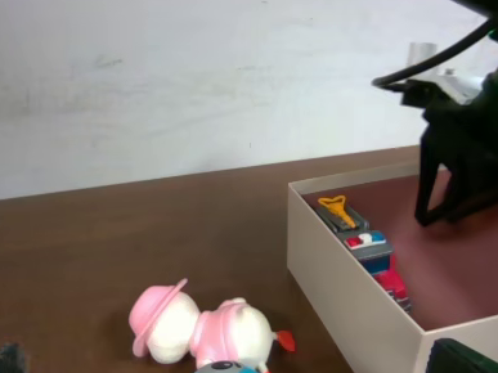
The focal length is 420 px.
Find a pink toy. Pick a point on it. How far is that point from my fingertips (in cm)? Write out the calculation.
Where the fingertips would meet: at (228, 363), depth ≈ 9.5 cm
Pink toy: at (225, 335), depth ≈ 28.4 cm
Forward = object depth - fingertip depth = 28.4 - 9.5 = 18.9 cm
Right of the fingertips ≈ -0.4 cm
Down from the fingertips ≈ 4.7 cm
Total distance = √(forward² + right² + down²) = √(18.9² + (-0.4)² + 4.7²) = 19.5 cm
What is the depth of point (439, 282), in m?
0.348
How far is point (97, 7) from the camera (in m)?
0.512
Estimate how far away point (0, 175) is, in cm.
58.6
